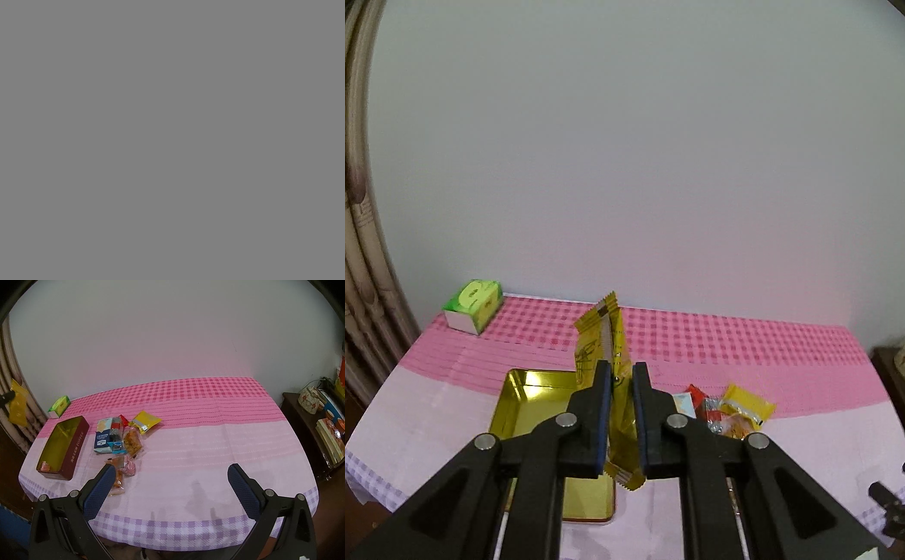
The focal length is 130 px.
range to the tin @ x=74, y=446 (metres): 0.334
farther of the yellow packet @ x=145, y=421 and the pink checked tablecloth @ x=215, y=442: yellow packet
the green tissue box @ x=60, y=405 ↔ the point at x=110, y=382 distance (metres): 0.340
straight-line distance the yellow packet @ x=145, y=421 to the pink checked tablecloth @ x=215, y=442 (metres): 0.201
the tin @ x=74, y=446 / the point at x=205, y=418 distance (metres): 0.417
